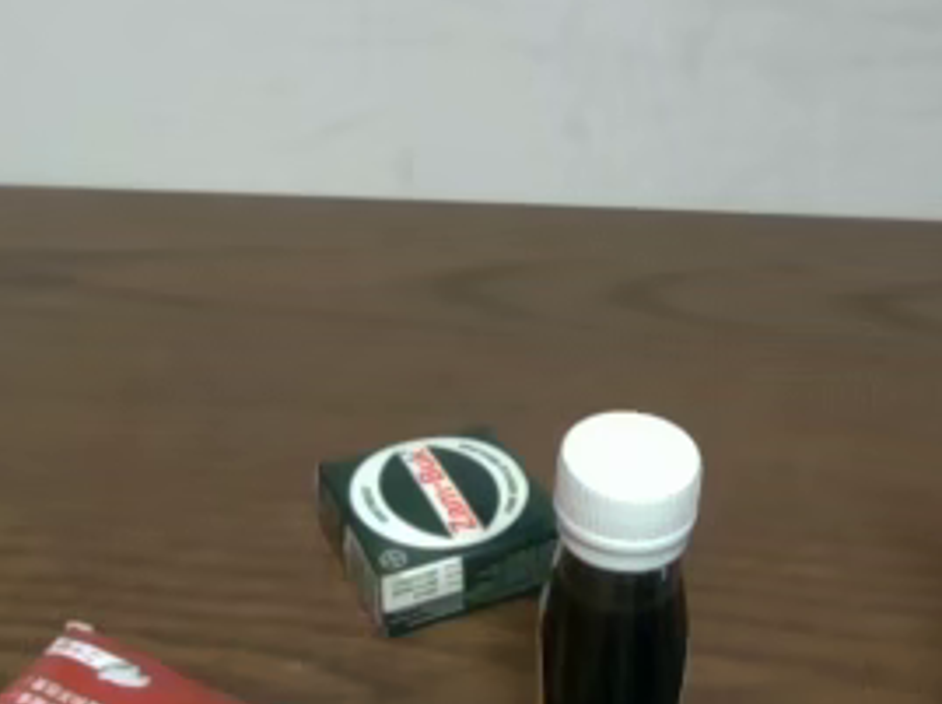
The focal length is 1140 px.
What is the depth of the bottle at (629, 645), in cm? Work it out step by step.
Real size ≈ 3.1 cm
Edges: (542, 639), (685, 650)
Apparent size = √((685 − 542)² + (650 − 639)²) = 143 px
Distance = focal length × real size / apparent size = 1140 × 3.1 / 143 = 24.7 cm
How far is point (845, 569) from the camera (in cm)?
37.6
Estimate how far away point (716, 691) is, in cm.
32.8
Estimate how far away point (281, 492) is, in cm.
39.8
